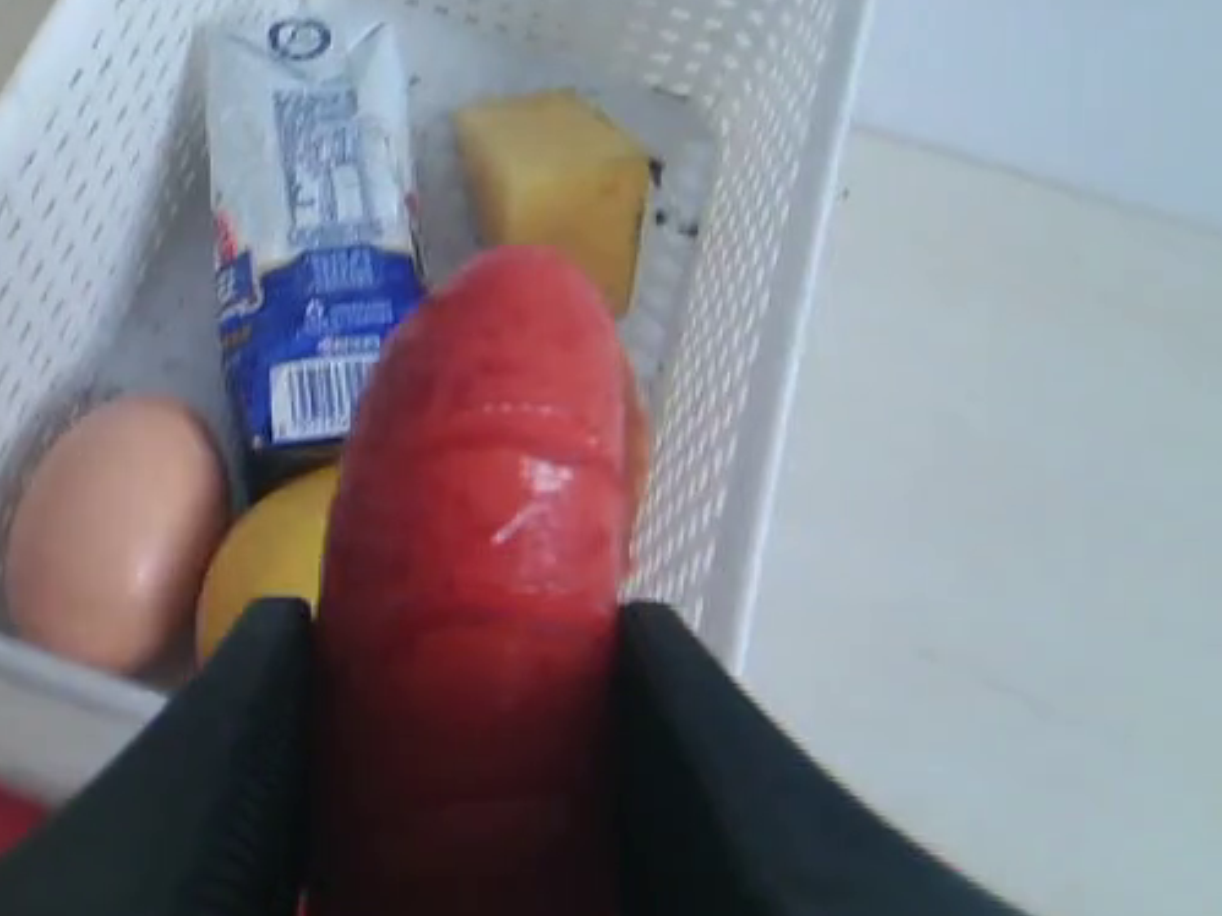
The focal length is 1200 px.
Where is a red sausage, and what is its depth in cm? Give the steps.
Pixel: (493, 456)
Endpoints: (319, 611), (612, 629)
Size in pixels = sqrt((612 - 319)^2 + (629 - 611)^2) = 294 px
True size: about 2.5 cm
Distance = focal length * true size / size in pixels = 1200 * 2.5 / 294 = 10.2 cm
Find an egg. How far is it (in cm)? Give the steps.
Pixel: (123, 510)
Endpoints: (25, 492), (206, 560)
Size in pixels = sqrt((206 - 25)^2 + (560 - 492)^2) = 193 px
True size: about 3.8 cm
Distance = focal length * true size / size in pixels = 1200 * 3.8 / 193 = 23.6 cm
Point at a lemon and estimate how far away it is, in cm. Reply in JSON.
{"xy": [270, 554], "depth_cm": 22.0}
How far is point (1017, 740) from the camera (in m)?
0.27
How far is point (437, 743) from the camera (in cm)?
8.8
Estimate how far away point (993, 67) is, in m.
0.30
